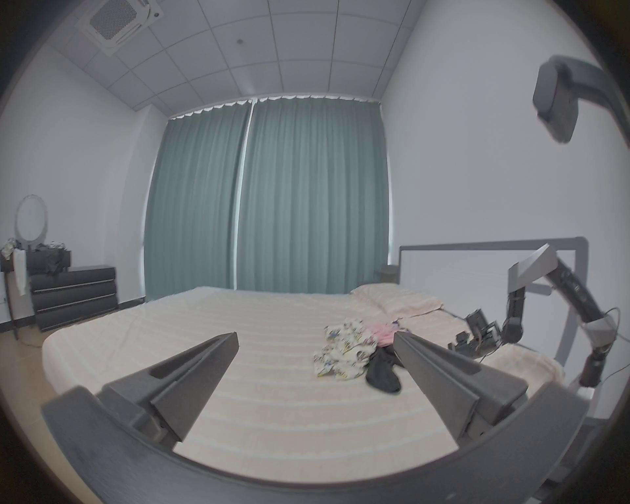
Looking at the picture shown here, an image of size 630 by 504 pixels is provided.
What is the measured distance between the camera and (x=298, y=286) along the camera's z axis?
1877 millimetres

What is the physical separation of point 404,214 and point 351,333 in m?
1.389

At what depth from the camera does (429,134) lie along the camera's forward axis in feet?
3.370

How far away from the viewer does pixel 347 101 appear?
186.2 cm

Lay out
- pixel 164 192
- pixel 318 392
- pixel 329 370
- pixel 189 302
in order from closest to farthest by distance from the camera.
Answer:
pixel 318 392 < pixel 329 370 < pixel 189 302 < pixel 164 192

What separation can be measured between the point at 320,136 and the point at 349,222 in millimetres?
1151

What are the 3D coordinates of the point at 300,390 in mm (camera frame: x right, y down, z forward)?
(-40, 395, 403)

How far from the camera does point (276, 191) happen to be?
186.2 cm

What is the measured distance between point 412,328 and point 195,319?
117.8 cm

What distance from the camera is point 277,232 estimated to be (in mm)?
1866

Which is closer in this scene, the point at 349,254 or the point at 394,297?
the point at 394,297

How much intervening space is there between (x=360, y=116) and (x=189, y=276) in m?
3.056

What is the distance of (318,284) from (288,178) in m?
1.259

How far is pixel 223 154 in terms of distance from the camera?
1.839 m

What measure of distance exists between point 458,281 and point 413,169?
1.077m

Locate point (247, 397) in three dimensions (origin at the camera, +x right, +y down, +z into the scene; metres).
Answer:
(-0.181, 0.392, 0.355)

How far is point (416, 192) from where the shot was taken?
52.26 inches

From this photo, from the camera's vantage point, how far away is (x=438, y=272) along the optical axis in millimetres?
1008

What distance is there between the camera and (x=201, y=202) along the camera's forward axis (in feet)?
6.042

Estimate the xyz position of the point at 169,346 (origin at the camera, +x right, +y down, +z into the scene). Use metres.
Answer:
(-0.580, 0.379, 0.496)

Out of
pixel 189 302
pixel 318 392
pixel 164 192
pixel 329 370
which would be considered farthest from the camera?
pixel 164 192

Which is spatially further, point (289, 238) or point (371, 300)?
point (289, 238)

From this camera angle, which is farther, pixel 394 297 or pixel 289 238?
pixel 289 238
